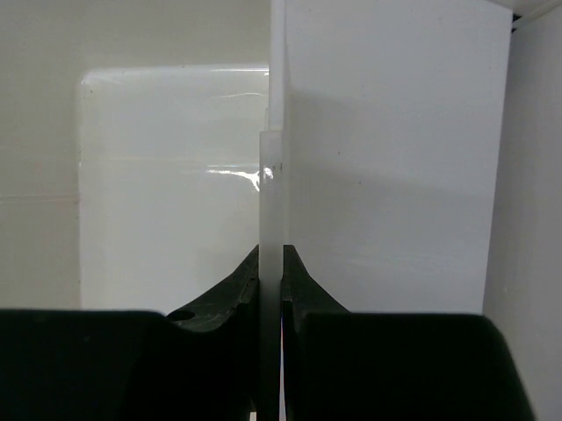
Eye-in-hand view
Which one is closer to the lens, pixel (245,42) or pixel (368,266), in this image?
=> pixel (245,42)
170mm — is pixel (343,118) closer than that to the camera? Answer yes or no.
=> No
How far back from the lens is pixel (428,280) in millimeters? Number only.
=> 331
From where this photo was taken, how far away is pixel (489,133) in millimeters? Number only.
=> 354
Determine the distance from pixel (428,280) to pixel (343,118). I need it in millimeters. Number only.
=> 174
